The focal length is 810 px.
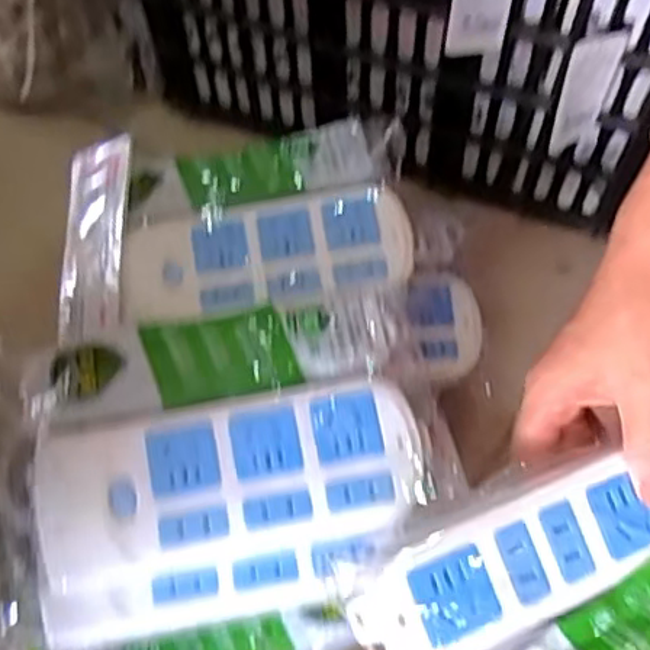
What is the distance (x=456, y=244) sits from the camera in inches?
22.95

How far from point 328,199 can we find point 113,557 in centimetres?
25.0

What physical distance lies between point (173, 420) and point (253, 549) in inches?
2.98

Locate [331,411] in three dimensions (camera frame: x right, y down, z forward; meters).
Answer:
(0.003, 0.044, 0.415)

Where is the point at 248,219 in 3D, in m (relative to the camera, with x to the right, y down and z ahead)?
(-0.048, -0.067, 0.510)

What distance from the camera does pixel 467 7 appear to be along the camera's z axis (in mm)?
513

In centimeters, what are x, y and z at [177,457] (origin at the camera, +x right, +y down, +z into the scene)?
(-7.4, 6.6, 40.6)

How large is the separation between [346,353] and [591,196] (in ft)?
1.093

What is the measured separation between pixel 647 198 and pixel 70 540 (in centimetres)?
31.3

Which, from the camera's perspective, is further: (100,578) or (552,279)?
(552,279)

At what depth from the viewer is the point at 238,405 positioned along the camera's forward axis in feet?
1.360

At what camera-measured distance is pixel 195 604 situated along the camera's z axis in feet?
1.373

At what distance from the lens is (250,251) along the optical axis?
0.506 metres

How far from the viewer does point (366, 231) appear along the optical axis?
506 millimetres

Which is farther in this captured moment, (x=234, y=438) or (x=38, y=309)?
(x=38, y=309)

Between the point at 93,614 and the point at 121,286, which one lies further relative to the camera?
the point at 121,286

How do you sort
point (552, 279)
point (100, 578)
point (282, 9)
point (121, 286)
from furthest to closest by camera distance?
1. point (552, 279)
2. point (282, 9)
3. point (121, 286)
4. point (100, 578)

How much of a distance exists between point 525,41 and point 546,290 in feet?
0.690

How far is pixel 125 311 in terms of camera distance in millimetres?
496

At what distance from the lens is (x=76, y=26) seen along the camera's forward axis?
716 mm

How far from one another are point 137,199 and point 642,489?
0.339 meters

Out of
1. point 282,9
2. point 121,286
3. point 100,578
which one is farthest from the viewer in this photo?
point 282,9

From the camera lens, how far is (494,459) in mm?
600
